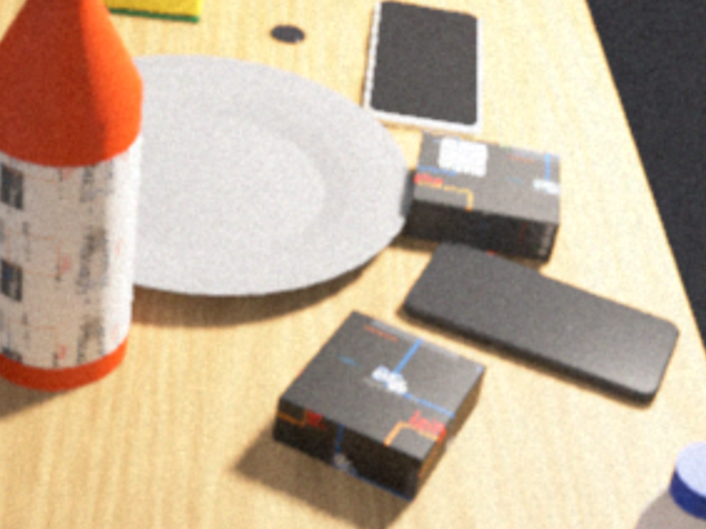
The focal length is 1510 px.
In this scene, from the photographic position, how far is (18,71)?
63.9 cm

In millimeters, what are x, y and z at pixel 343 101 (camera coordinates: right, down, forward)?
(-6, -101, 937)

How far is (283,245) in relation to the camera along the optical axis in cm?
83.4

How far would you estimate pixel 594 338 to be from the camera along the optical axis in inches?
31.59

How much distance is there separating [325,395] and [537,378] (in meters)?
0.130

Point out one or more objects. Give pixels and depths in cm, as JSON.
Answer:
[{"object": "phone", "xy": [425, 68], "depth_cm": 99.7}]

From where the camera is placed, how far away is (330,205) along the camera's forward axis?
34.18 inches

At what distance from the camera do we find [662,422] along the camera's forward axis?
0.769 m

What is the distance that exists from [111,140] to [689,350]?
34.2 centimetres

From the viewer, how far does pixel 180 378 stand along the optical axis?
2.466ft

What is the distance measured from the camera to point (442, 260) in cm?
83.8

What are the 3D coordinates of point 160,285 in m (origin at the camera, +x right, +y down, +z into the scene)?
(-0.095, 0.010, 0.778)

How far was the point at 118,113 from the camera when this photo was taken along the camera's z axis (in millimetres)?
652
